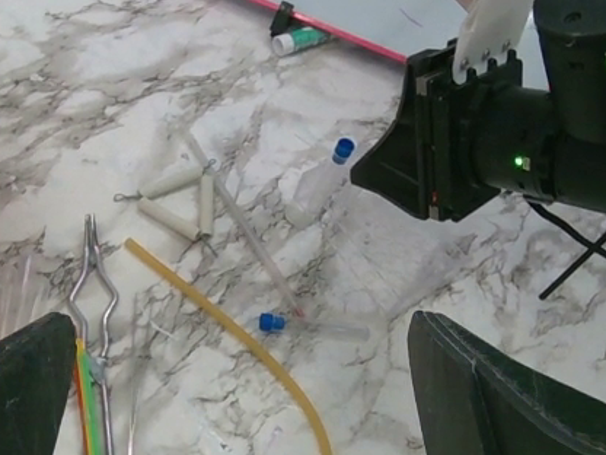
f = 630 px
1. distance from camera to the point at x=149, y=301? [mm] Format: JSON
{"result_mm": 459}
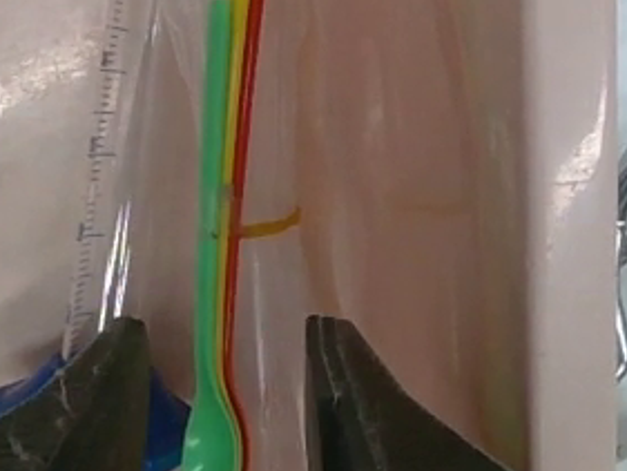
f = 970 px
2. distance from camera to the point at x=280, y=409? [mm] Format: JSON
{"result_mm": 237}
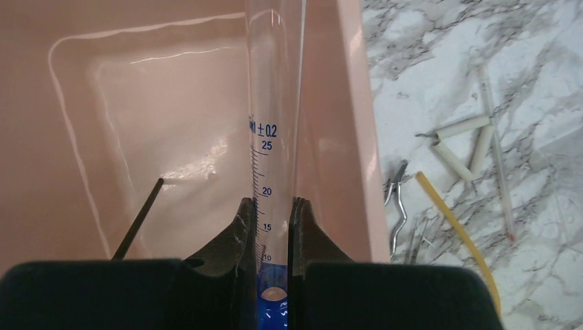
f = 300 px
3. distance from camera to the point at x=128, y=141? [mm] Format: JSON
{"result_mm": 266}
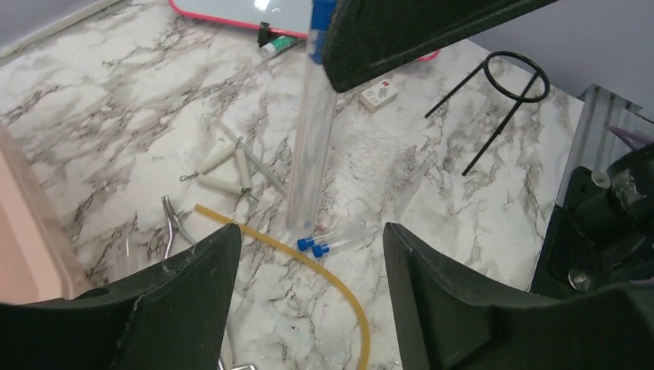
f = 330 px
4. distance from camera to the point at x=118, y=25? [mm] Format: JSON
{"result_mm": 493}
